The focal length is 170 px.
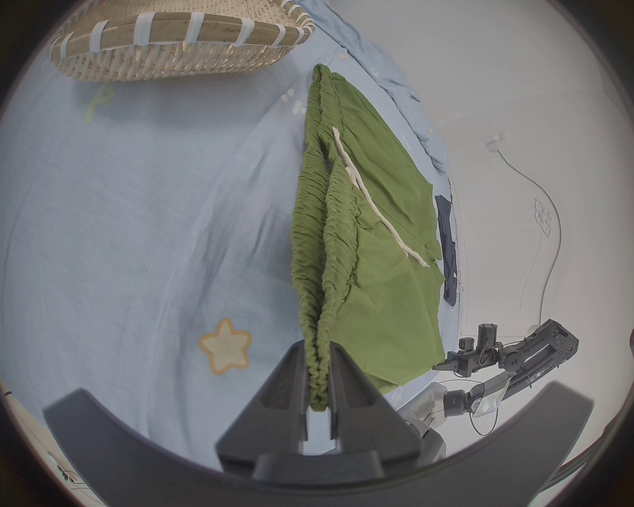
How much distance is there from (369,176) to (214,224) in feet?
0.587

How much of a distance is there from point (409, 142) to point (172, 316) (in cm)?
66.8

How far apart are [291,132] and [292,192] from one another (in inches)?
2.74

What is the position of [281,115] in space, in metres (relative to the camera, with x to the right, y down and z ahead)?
(-0.036, -0.141, 0.143)

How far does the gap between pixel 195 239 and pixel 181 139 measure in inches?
2.96

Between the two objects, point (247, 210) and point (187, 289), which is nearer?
point (187, 289)

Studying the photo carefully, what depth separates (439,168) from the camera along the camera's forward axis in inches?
27.85

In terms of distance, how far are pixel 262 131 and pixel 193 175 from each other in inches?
2.97

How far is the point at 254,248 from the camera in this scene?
11.8 centimetres

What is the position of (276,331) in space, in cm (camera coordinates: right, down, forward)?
(-3.0, 5.9, 12.1)

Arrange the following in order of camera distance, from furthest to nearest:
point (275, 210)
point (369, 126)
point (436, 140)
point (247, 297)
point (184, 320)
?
point (436, 140), point (369, 126), point (275, 210), point (247, 297), point (184, 320)

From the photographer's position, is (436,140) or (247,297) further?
(436,140)

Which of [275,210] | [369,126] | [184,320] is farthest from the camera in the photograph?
[369,126]

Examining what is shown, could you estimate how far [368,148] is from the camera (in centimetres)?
19.4

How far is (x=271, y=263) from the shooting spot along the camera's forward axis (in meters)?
0.125

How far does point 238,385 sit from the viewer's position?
0.095m

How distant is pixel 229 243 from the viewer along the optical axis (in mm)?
107

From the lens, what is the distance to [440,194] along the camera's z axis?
65.1 centimetres

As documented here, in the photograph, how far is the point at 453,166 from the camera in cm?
96.2

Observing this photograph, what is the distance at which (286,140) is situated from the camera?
145mm

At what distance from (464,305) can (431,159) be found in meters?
0.773

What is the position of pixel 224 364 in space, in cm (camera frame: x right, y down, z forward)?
(-6.1, 7.3, 9.3)

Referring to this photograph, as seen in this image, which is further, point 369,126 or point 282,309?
point 369,126
